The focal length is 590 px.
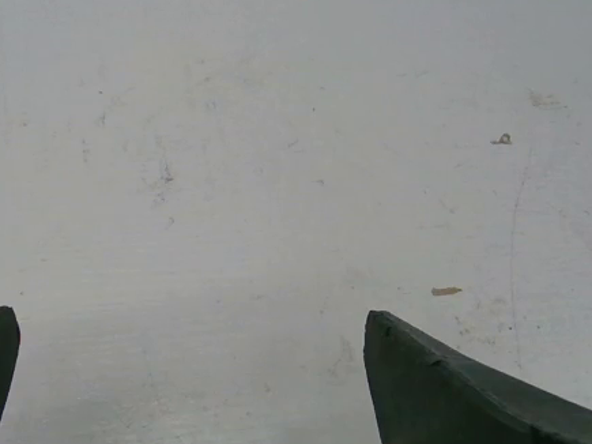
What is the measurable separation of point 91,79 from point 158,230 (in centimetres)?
9.3

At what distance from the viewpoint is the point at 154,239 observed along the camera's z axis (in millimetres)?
237

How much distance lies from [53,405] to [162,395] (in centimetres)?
3.8

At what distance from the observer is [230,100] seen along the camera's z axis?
28.7 centimetres

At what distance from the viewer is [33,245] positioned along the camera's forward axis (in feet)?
0.739

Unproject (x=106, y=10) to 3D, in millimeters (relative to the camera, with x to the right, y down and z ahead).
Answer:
(-101, -113, 308)

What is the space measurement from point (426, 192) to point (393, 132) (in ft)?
0.117

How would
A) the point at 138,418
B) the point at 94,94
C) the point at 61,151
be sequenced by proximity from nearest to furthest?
the point at 138,418
the point at 61,151
the point at 94,94

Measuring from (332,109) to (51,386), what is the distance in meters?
0.181

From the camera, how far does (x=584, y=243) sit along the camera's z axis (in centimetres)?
27.4

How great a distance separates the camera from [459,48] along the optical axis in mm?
334

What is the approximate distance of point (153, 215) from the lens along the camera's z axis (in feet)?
0.799

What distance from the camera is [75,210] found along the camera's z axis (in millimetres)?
238

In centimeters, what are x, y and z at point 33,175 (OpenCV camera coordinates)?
(-11.4, -2.1, 24.4)

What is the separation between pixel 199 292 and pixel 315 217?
62 millimetres

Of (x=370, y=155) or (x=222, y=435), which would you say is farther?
(x=370, y=155)

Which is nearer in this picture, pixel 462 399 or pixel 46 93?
pixel 462 399

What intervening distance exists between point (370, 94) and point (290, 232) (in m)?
0.094

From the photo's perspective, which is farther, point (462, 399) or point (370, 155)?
point (370, 155)

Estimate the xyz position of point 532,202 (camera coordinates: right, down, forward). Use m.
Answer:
(0.105, -0.008, 0.282)

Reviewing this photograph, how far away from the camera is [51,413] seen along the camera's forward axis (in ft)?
0.629

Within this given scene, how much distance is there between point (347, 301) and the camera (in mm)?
237

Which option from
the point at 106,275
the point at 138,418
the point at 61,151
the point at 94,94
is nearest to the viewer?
the point at 138,418
